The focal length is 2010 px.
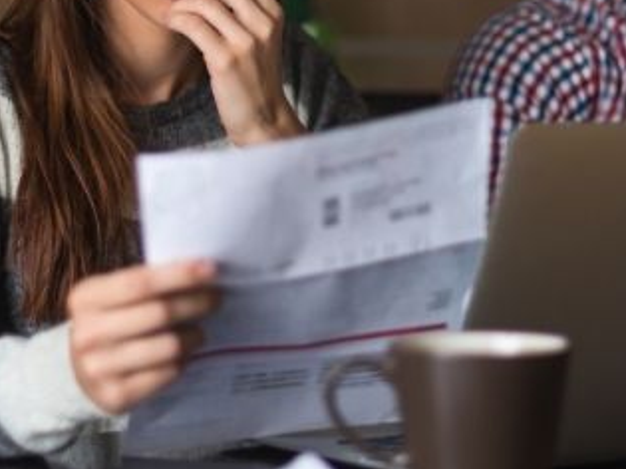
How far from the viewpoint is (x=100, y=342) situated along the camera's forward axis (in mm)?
1028

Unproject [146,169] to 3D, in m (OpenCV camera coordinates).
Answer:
(-0.08, -0.03, 0.92)

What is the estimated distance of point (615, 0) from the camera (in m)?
2.24

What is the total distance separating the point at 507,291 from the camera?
109 cm

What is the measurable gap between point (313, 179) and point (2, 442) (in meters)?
0.30

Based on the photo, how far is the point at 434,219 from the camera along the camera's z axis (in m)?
1.07

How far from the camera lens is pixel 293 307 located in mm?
1054

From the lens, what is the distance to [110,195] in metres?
1.53

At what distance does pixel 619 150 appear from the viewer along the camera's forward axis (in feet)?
3.57

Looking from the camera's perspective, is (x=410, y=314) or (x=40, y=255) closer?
(x=410, y=314)

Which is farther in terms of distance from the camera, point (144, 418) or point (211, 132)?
point (211, 132)

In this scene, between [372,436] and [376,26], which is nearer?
[372,436]

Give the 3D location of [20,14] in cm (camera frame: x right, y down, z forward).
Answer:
(-24, -18, 163)

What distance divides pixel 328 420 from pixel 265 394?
0.29 ft

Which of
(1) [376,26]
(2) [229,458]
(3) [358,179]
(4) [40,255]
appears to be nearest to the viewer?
(3) [358,179]

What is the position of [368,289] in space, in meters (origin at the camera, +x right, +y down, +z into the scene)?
(0.03, 0.03, 1.08)

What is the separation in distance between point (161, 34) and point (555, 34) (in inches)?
25.1

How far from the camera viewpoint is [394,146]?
1.01 metres

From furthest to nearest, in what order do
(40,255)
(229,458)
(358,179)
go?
(40,255)
(229,458)
(358,179)

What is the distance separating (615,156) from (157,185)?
0.28 m

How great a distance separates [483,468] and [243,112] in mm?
638

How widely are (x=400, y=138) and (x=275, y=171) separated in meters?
0.08

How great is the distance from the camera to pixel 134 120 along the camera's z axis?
1654 millimetres
